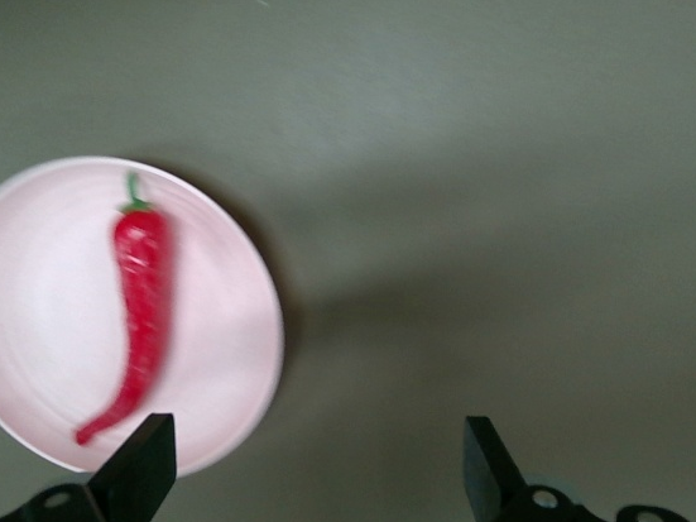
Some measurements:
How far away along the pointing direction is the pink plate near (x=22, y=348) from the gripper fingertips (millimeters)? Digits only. 136
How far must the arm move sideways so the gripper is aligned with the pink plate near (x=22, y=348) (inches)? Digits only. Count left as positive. 7.7
